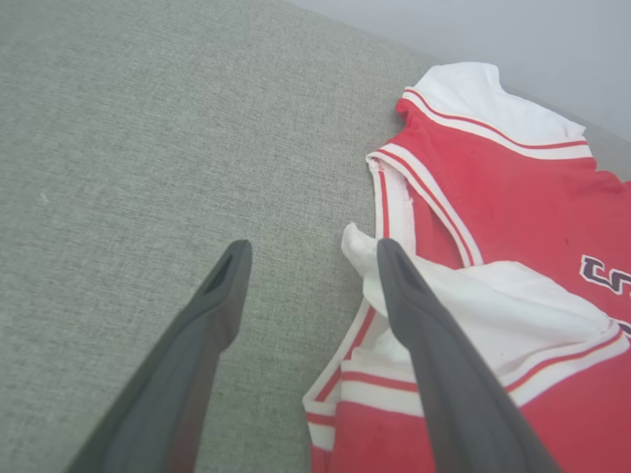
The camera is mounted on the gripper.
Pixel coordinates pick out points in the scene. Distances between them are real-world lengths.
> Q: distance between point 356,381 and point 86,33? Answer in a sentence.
Point 356,381 and point 86,33 are 268 mm apart.
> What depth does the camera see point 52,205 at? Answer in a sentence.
The depth at point 52,205 is 150 mm.
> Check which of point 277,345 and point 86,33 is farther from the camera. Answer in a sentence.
When point 277,345 and point 86,33 are compared by camera distance, the farther is point 86,33.
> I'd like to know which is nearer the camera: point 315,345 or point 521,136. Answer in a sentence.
Of point 315,345 and point 521,136, the shallower in depth is point 315,345.
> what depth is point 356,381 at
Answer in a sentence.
Measured from the camera, point 356,381 is 140 mm away.
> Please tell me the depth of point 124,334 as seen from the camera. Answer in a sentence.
In this image, the depth of point 124,334 is roughly 135 mm.
